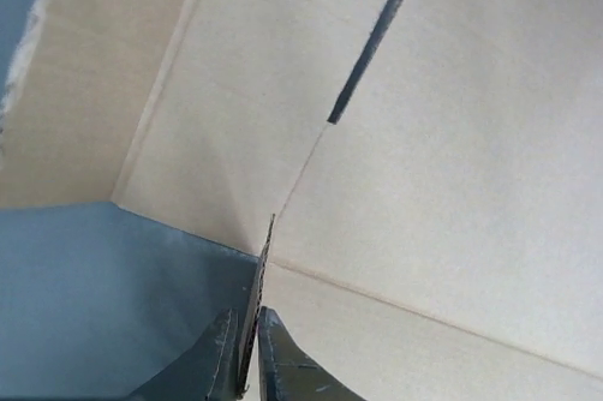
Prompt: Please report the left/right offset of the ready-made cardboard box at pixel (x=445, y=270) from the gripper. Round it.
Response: right by 0.09 metres

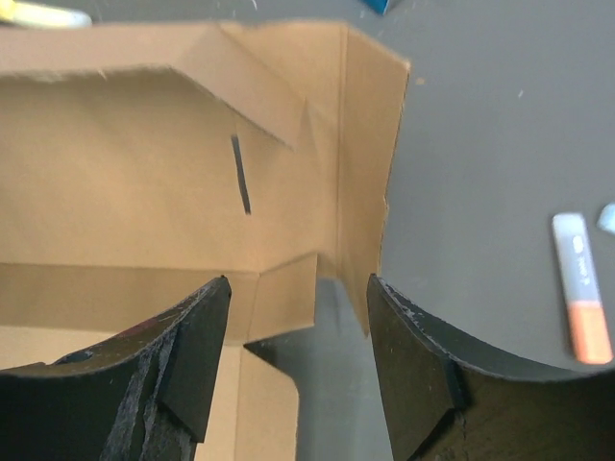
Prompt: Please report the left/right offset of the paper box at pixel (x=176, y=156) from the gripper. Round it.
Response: left by 0.08 metres

